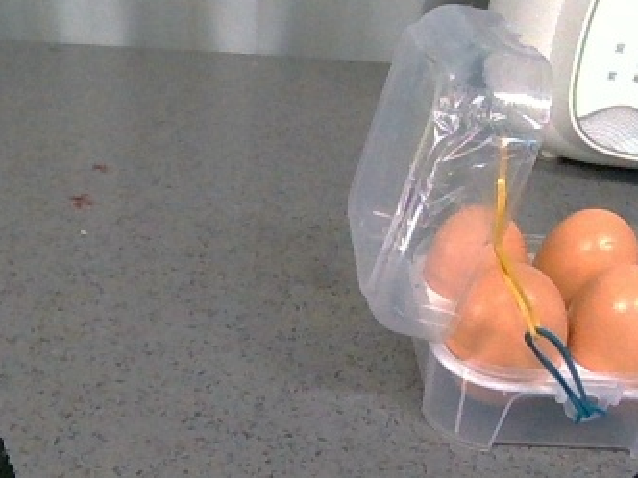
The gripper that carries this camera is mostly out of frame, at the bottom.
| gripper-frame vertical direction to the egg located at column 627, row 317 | down |
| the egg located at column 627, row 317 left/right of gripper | right |
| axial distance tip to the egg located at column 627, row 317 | 14.1 cm |
